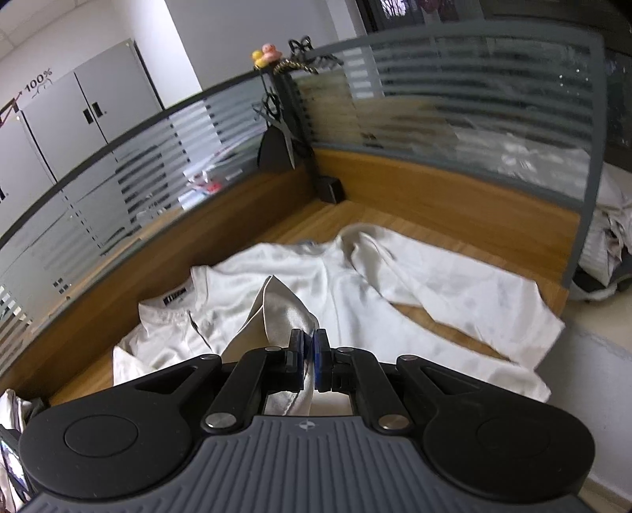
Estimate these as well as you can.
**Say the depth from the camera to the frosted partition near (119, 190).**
47.8 cm

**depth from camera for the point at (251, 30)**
97.7 cm

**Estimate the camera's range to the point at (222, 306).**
50.0 cm

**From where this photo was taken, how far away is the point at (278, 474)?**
4.1 cm

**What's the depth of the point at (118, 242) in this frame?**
51.0 cm

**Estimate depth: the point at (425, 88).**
33.7 cm

